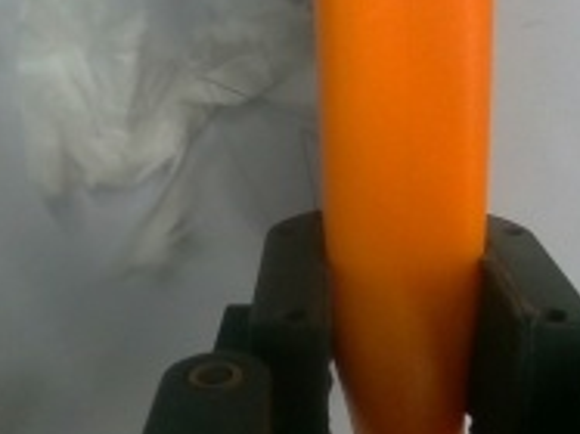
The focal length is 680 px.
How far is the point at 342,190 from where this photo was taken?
8.8 cm

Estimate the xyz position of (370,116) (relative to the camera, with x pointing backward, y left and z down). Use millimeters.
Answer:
(-84, -10, -12)

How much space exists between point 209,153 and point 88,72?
0.095ft

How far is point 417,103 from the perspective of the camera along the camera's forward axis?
83 mm

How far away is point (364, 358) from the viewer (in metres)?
0.09

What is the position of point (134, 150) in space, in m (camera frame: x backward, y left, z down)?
(-0.143, 0.032, -0.014)

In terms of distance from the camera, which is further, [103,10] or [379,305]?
[103,10]

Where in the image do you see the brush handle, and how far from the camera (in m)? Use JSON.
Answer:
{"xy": [404, 48], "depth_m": 0.081}

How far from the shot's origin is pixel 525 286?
3.18 inches

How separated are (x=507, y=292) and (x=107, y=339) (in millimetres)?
95

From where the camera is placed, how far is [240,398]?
0.07 meters

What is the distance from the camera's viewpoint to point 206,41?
142 millimetres

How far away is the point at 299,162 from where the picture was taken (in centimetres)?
15.0

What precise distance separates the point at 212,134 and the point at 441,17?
73 millimetres

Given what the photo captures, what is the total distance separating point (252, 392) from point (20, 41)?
10.1 centimetres

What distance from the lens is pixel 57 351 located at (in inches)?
5.72
